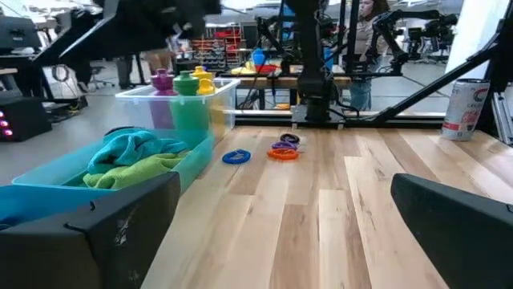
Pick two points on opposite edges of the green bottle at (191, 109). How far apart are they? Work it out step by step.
Actual size ≈ 8.5 cm
Opposite edges: (172, 111), (208, 108)
Size in the image = √((208 - 172)² + (111 - 108)²) = 36 px
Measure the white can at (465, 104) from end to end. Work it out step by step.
Actual size ≈ 14.9 cm
Opposite edges: (454, 140), (474, 79)
Size in the image = √((474 - 454)² + (140 - 79)²) = 64 px
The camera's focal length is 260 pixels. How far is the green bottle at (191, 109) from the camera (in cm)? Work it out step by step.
Distance from the camera = focal length · actual size / size in the image = 260 · 8.5 / 36 = 61.4 cm
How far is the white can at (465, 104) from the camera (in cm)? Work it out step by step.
Distance from the camera = focal length · actual size / size in the image = 260 · 14.9 / 64 = 60.5 cm
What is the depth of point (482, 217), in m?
0.064
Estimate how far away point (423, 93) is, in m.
0.712
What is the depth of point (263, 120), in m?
0.790
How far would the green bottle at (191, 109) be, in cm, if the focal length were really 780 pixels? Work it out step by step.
Distance from the camera = focal length · actual size / size in the image = 780 · 8.5 / 36 = 184.2 cm
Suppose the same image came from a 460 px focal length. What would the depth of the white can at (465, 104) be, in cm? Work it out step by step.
Distance from the camera = focal length · actual size / size in the image = 460 · 14.9 / 64 = 107.1 cm
